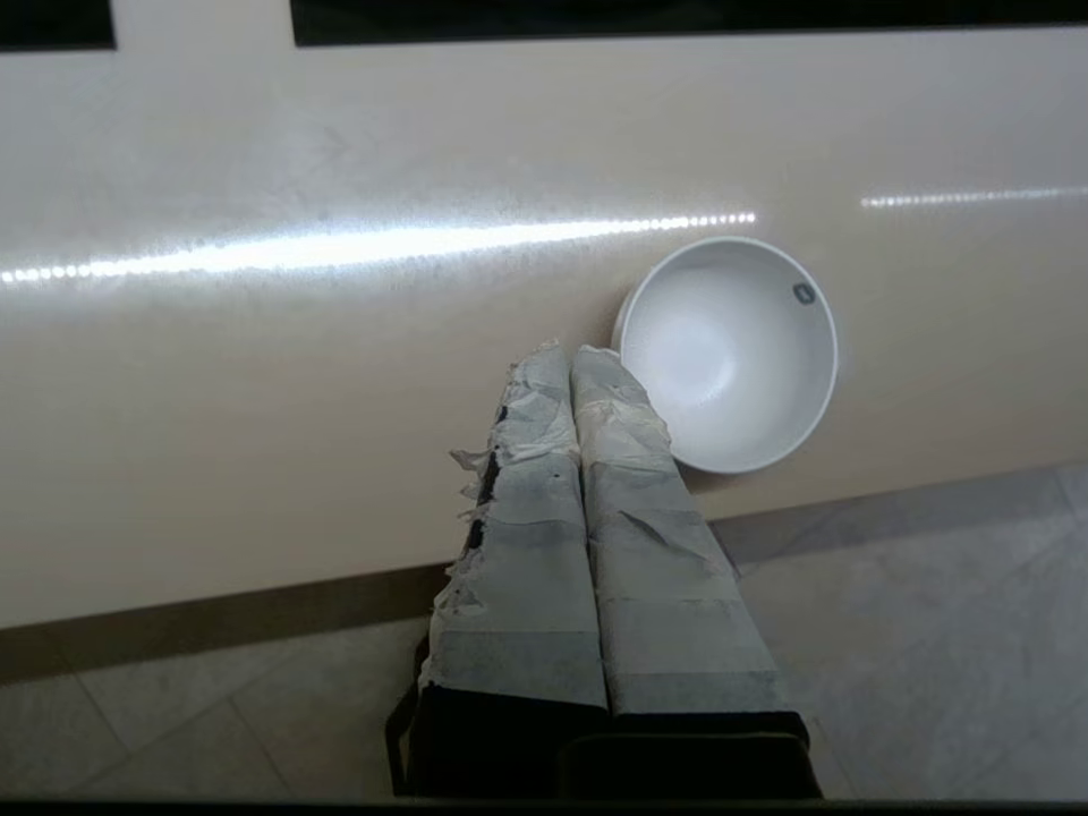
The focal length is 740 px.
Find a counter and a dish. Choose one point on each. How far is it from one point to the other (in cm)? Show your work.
Counter: pixel (119, 397), depth ≈ 36.7 cm
Dish: pixel (727, 350), depth ≈ 40.8 cm
Offset across the image ≈ 31.6 cm
Depth offset = 40.8 - 36.7 = 4.1 cm
Distance = √(offset across the image² + depth offset²) = √(31.6² + 4.1²) = 31.9 cm
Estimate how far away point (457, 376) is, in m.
0.399
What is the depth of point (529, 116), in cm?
40.2
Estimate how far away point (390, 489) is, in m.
0.394
